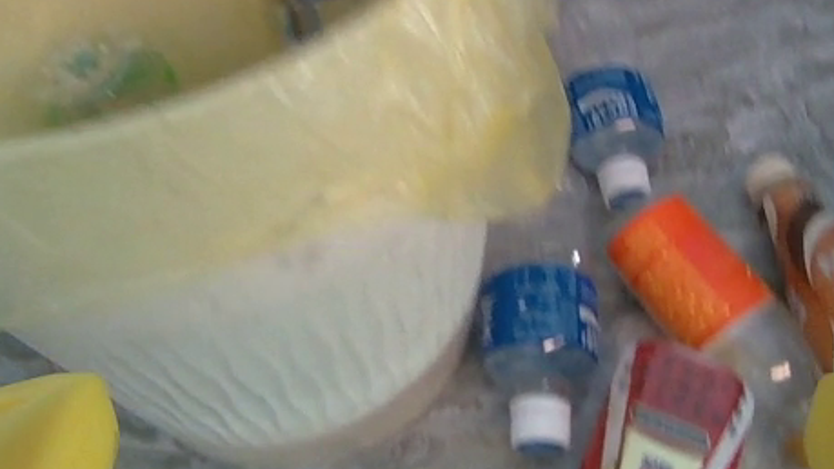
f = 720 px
The white cap at (x=542, y=415) is the goal; which way does the bin at (x=251, y=248) move relative to the camera: farther or closer?

farther

In which direction, left or right, would the bin at (x=251, y=248) need to slide to be horizontally centred in this wrist-camera image?

right

To come in line with the stationary gripper, must the white cap at (x=542, y=415) move to the left?

Yes

To put the bin at (x=251, y=248) at the white cap at (x=542, y=415), which way in the frame must it move? Answer with up or down.

down

